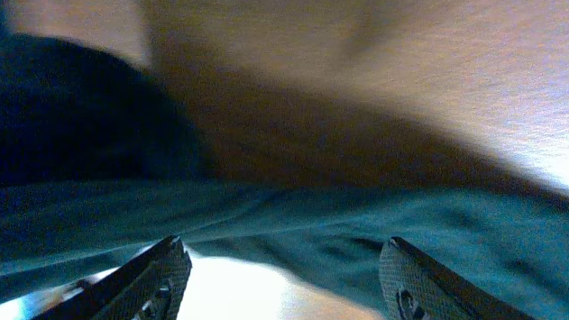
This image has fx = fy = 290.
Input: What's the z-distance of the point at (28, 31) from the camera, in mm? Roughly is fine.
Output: 329 millimetres
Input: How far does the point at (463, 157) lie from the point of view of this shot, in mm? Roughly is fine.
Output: 146 millimetres
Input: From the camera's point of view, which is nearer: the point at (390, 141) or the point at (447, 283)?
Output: The point at (447, 283)
